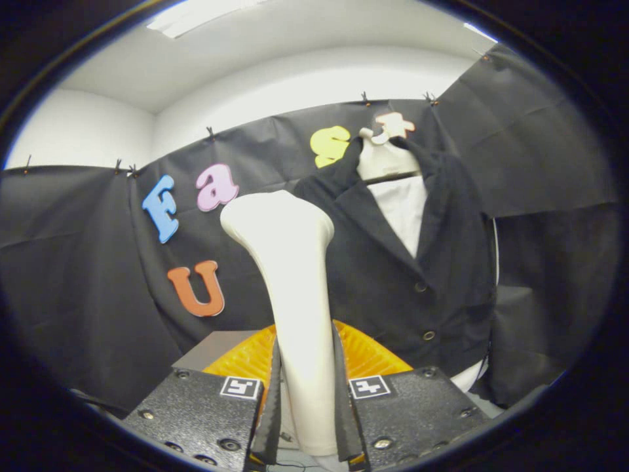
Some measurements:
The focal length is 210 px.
- Locate the jacket and estimate the distance from the camera (meters). It may not be in the frame, in which case answer "none".
= (409, 269), 0.34 meters
- Is a white wall visible?
= yes
